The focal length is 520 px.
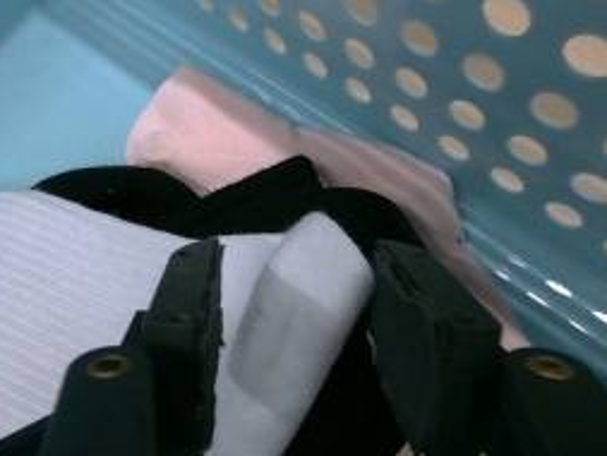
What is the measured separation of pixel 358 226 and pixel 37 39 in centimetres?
14.8

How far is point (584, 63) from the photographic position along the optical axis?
0.09 meters

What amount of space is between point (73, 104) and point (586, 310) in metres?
0.17

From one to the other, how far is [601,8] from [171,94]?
0.390 ft

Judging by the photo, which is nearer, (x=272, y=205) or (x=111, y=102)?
(x=272, y=205)

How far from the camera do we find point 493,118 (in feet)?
0.38

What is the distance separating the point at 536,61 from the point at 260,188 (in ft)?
0.22

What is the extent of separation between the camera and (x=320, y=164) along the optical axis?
0.487 feet

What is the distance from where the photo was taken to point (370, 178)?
146 mm

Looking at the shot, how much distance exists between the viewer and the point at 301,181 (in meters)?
0.14

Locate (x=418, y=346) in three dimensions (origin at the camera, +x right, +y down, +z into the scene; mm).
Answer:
(16, 17, 76)

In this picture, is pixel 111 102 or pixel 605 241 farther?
pixel 111 102

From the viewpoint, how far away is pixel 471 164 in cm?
13.6

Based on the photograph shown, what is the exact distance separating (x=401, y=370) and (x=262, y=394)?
0.03 meters

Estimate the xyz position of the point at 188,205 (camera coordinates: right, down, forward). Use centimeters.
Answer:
(-3.1, -0.6, 13.9)

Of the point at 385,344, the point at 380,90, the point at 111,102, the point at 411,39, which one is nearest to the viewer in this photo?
the point at 385,344

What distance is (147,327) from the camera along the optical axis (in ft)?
0.23

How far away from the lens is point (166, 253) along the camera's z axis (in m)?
0.13

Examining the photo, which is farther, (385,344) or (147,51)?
(147,51)

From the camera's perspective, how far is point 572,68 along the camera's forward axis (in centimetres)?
9.3

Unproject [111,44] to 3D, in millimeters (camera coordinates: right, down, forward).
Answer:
(-70, -67, 186)

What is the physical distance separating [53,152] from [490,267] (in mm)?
146

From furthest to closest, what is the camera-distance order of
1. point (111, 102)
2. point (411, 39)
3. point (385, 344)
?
point (111, 102) → point (411, 39) → point (385, 344)
